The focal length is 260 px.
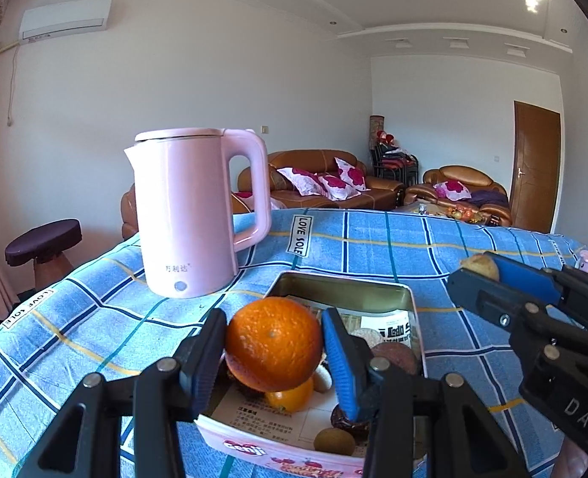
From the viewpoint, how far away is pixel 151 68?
1.626 metres

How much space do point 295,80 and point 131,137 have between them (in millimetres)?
2079

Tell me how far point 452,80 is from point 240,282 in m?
4.691

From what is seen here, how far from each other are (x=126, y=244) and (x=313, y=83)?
3.428 meters

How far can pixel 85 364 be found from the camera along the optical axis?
0.174 metres

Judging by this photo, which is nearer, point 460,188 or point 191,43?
point 191,43

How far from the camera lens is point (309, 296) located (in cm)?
30.0

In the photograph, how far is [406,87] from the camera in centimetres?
364.2

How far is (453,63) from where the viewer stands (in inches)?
116.41

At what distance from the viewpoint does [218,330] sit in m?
0.098

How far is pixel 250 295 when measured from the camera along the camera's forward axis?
0.315m

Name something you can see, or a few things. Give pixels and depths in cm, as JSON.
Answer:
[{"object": "tin", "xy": [415, 319], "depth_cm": 22.3}, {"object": "worktop", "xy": [493, 238], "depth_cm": 41.3}, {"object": "held orange", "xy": [273, 343], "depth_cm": 10.1}]

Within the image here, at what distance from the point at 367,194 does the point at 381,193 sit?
26.0 centimetres

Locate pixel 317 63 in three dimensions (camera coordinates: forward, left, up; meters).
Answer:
(2.996, -0.376, 2.422)

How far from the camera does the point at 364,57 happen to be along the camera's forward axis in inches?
147.30

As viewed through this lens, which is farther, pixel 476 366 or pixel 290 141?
pixel 290 141

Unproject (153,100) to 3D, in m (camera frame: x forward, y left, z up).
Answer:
(1.744, 1.163, 1.197)

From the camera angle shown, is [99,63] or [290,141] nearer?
[99,63]
